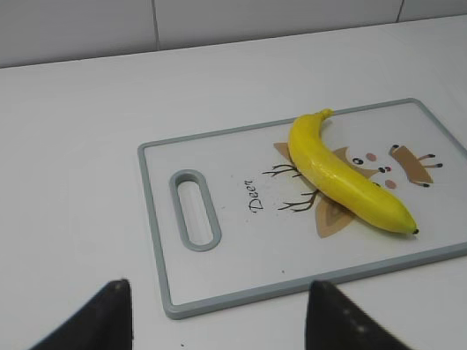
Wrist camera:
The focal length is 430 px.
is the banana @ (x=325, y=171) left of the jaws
no

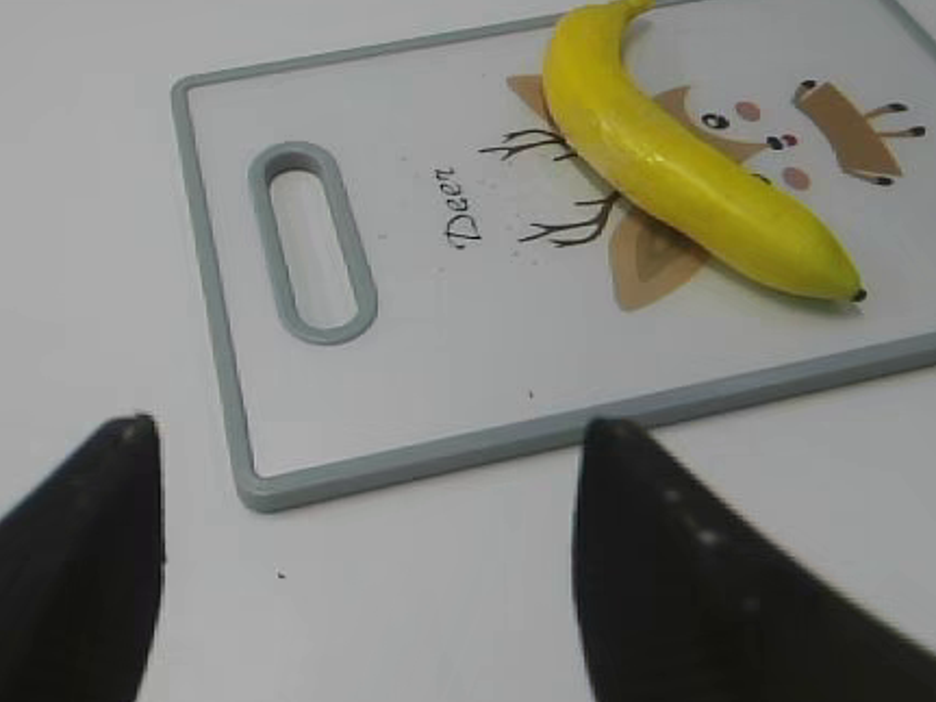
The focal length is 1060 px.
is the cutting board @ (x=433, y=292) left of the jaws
no

